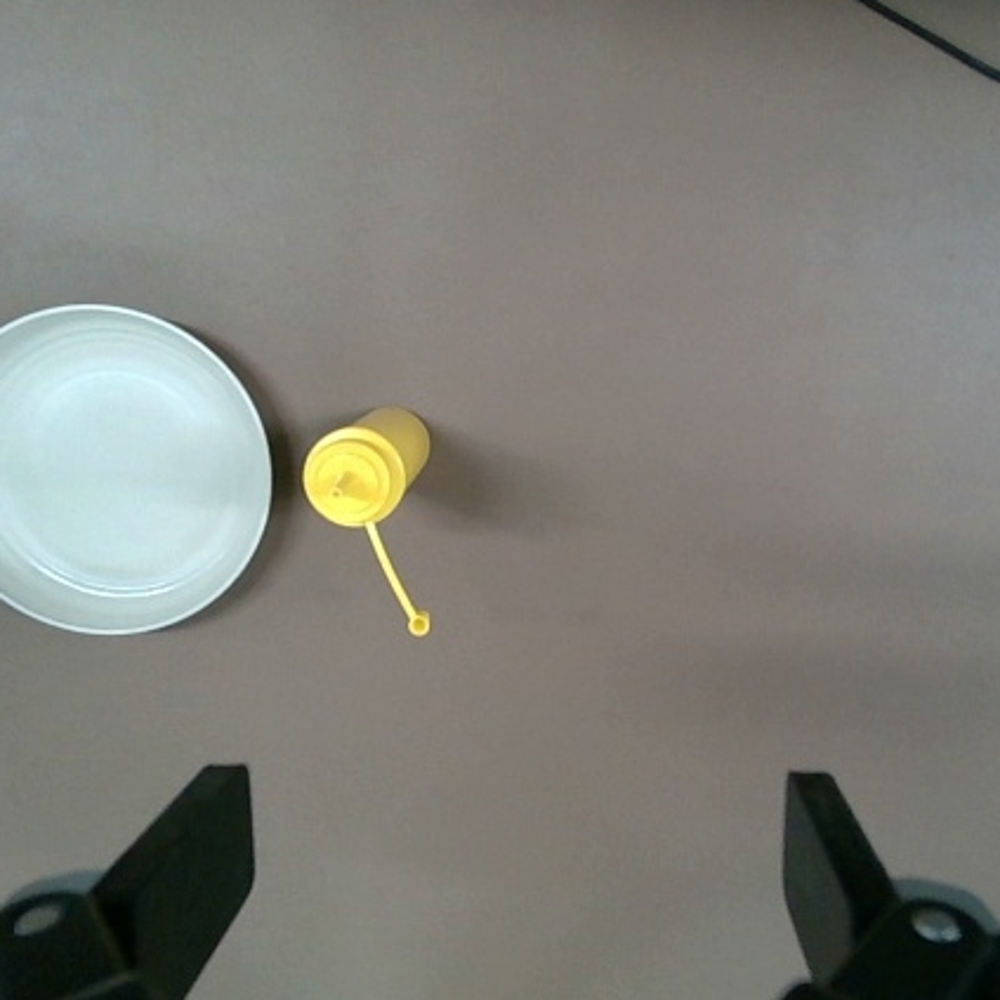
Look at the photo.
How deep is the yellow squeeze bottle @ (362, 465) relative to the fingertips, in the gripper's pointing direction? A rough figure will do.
26 cm
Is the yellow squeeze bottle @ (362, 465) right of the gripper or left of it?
left
